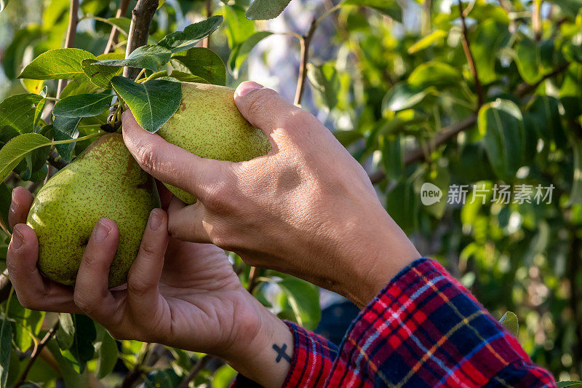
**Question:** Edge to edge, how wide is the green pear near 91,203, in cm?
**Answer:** 6.5 cm

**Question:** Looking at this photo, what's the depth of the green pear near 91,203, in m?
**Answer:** 0.520 m

